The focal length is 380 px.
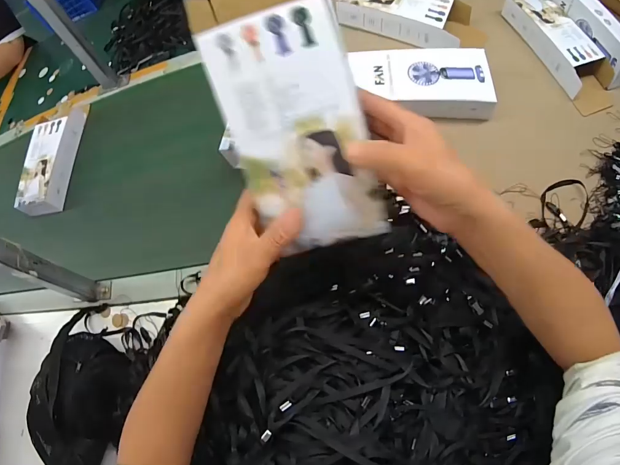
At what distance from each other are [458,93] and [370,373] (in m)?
0.374

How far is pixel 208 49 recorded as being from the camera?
23.9 centimetres

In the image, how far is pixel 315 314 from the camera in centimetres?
37.7

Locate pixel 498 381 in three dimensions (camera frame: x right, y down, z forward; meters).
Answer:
(0.188, 0.147, 0.319)

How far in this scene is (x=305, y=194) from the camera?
0.290m

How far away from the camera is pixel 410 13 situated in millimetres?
531

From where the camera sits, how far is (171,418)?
29.3 cm

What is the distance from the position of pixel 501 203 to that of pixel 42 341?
0.691m

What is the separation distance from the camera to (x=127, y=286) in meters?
0.517

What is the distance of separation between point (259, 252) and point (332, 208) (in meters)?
0.066

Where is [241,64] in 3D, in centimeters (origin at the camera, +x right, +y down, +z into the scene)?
(-4.7, -11.8, 24.5)

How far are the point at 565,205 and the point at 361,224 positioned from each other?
1.149 feet

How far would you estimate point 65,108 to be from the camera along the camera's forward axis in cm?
69.0

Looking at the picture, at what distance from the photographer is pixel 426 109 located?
0.487 m

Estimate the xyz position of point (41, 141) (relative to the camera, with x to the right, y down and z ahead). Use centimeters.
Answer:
(-53.8, -18.1, 60.7)

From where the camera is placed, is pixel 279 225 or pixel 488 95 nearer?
pixel 279 225

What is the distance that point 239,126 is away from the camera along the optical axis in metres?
0.267

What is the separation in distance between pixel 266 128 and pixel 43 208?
532mm

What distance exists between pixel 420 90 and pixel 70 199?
0.620 meters
